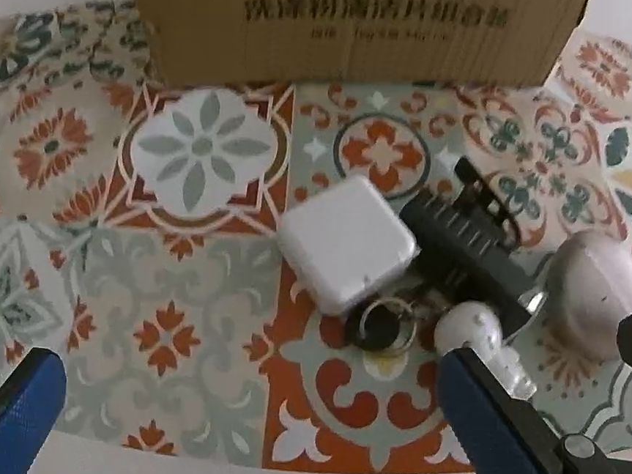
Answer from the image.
(1) I'm about to grab the white power adapter. How wide is it?
Solution: 1.8 inches
(2) Distance, the patterned cloth seen at 91,211 to the white power adapter seen at 343,240?
Solution: 5.1 inches
(3) whats closer to the camera the patterned cloth seen at 91,211 or the white power adapter
Solution: the white power adapter
